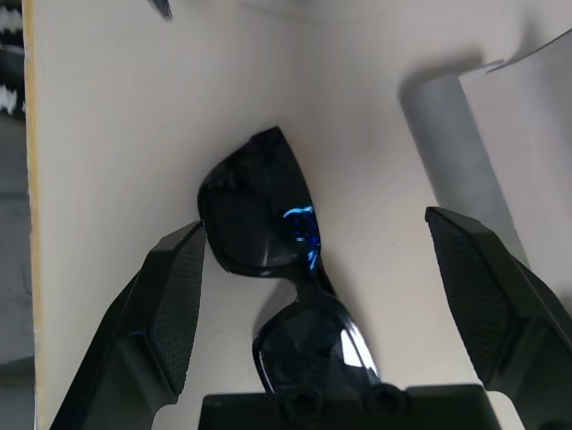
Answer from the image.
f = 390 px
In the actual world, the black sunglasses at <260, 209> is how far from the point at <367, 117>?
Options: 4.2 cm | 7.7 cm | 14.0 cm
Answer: 7.7 cm
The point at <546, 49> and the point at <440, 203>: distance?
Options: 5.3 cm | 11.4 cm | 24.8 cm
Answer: 11.4 cm
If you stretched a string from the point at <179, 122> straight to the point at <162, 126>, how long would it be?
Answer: 0.8 cm.
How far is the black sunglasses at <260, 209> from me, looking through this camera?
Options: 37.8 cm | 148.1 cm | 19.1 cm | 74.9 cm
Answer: 19.1 cm
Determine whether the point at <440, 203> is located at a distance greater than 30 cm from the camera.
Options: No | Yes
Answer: No
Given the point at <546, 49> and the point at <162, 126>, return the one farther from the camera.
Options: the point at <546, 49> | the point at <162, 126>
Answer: the point at <546, 49>
